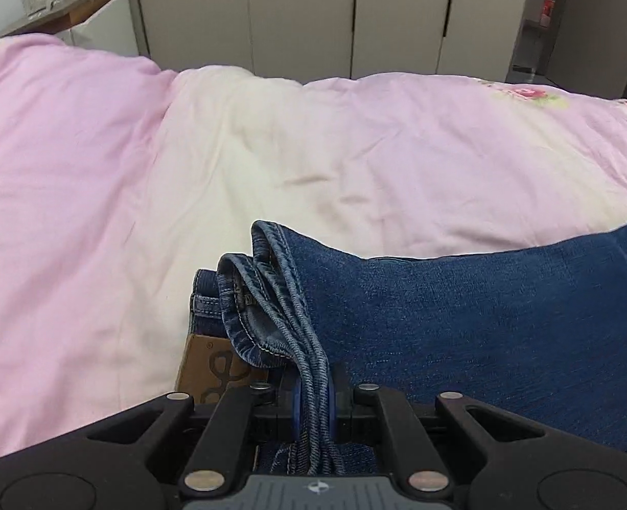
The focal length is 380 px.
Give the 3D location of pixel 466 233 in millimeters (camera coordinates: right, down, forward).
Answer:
(145, -22, 339)

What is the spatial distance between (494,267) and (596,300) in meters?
0.109

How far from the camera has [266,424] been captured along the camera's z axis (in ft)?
0.301

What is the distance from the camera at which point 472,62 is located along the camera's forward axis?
1.547 m

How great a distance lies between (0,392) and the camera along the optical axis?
0.188m

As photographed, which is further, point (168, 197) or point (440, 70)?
point (440, 70)

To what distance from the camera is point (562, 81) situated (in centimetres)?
211.5

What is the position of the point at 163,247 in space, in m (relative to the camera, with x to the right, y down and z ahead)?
(-0.131, -0.008, 0.313)

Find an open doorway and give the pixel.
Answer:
(545, 4)

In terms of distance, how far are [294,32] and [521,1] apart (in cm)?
110.0

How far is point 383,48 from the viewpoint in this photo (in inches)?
58.10

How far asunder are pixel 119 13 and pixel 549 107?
1306 millimetres

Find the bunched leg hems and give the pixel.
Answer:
(275, 295)

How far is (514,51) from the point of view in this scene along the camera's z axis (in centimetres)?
150.9

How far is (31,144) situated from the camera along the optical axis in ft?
1.058

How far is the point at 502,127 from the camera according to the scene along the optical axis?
1.505 feet

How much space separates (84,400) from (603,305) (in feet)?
1.385

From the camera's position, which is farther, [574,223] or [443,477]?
[574,223]

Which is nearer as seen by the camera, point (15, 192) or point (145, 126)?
point (15, 192)
